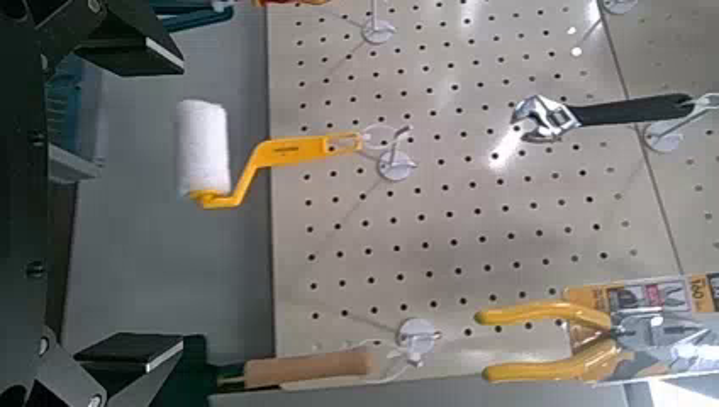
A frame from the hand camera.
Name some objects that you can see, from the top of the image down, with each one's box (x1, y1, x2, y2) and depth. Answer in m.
white pegboard hook: [361, 0, 397, 44], 0.437 m
white pegboard hook: [644, 93, 719, 153], 0.383 m
adjustable wrench: [512, 93, 694, 142], 0.300 m
yellow paint roller: [176, 100, 363, 209], 0.295 m
white pegboard hook: [378, 125, 417, 181], 0.388 m
yellow handled pliers: [475, 300, 705, 382], 0.264 m
white pegboard hook: [365, 319, 443, 383], 0.348 m
wooden handle tool: [220, 348, 371, 390], 0.252 m

